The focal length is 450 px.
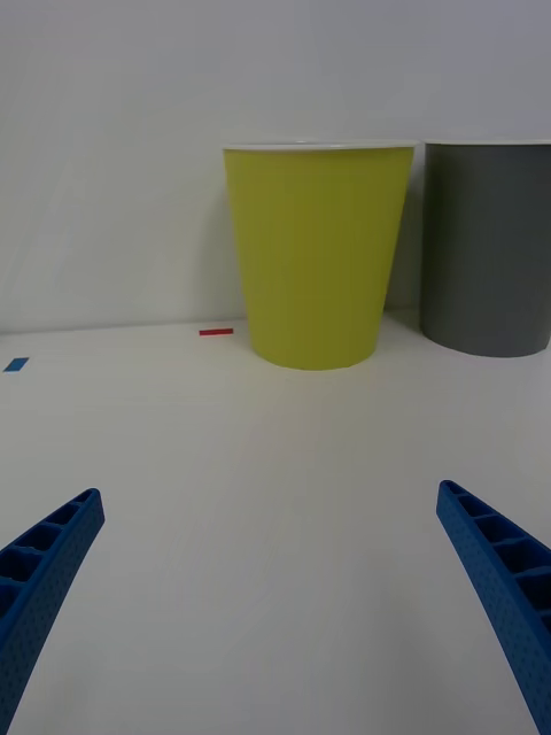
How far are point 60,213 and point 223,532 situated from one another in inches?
18.04

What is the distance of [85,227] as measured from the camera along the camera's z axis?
56.7 cm

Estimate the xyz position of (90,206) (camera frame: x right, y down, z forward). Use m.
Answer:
(-0.228, -0.204, 0.557)

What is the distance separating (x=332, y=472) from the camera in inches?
13.99

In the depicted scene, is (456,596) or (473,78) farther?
(473,78)

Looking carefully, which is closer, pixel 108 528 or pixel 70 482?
pixel 108 528

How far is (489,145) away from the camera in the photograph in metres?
0.42

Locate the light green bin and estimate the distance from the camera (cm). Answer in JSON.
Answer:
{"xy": [316, 258], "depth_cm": 43.9}

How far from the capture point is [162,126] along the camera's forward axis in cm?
52.9

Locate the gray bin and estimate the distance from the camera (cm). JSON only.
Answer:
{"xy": [489, 253], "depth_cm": 47.5}

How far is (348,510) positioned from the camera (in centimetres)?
32.0

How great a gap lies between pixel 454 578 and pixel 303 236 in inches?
12.14

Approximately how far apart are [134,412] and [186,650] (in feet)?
0.81

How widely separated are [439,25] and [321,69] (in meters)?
0.14

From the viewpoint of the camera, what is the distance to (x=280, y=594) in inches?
10.35

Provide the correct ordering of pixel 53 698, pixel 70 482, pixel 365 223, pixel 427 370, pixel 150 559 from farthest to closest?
pixel 427 370, pixel 365 223, pixel 70 482, pixel 150 559, pixel 53 698

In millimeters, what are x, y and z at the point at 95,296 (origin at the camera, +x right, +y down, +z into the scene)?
(-241, -99, 609)

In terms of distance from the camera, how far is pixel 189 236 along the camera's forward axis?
58.7cm

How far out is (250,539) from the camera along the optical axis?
0.30 meters
